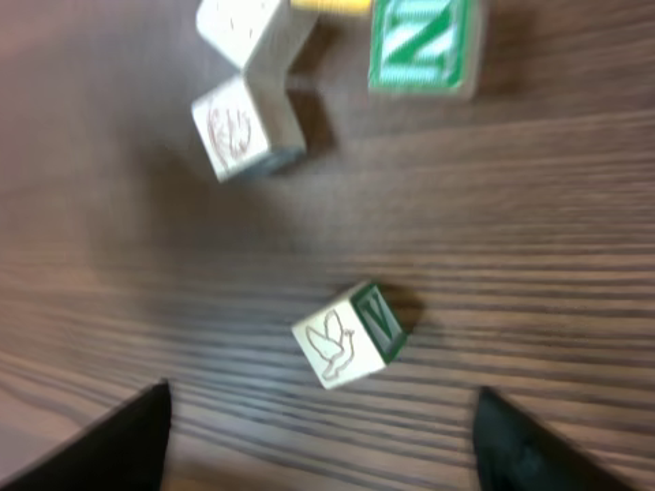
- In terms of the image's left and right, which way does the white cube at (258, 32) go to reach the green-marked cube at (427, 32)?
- right
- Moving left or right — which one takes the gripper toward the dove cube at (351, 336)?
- right
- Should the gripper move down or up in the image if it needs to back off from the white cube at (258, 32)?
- down
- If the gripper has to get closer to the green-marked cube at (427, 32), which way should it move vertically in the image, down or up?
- up
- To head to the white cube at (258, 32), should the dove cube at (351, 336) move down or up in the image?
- up
